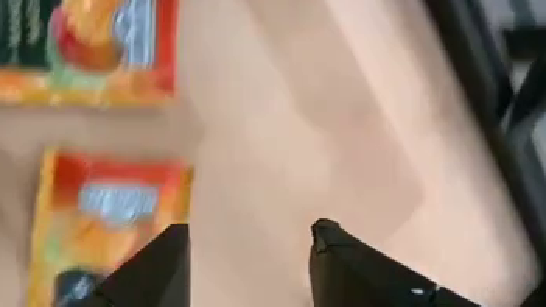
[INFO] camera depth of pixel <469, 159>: 31.5 centimetres
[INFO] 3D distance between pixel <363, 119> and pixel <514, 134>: 9.0 centimetres
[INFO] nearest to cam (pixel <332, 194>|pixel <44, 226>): pixel <44, 226>
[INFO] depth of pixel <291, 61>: 24.8 centimetres
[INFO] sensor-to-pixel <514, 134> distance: 29.8 centimetres
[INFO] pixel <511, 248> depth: 34.2 centimetres
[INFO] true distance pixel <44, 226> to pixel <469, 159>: 24.1 centimetres
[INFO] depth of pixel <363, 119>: 27.3 centimetres
